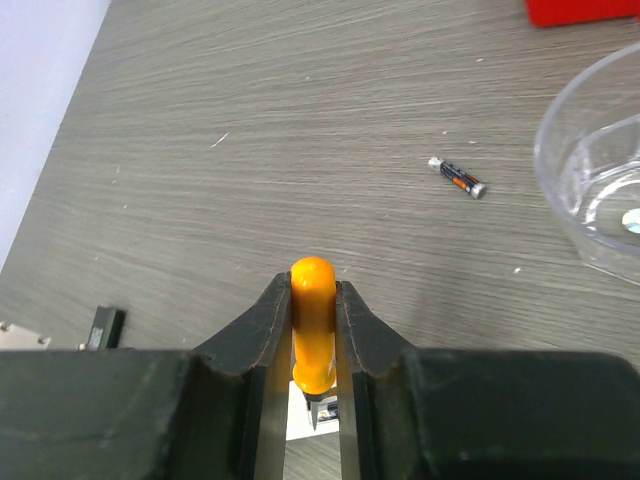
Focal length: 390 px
Seen from the camera, the spot at (x=347, y=32) lies at a depth of 0.350 meters.
The spot at (x=75, y=315) appears at a camera distance of 0.462 meters.
Looking through the camera, the spot at (x=312, y=456) is about 0.259 meters away.
Measured from the camera, the spot at (x=276, y=134) is 0.362 meters away.
The estimated depth of the spot at (x=308, y=32) from the camera is 0.378 meters.
The camera is separated from the spot at (x=197, y=172) by 0.411 meters.
Going straight from the spot at (x=308, y=32) to the spot at (x=197, y=172) covers 0.179 meters.
Measured point to point, the spot at (x=276, y=134) and the spot at (x=347, y=32) are 0.111 meters apart.
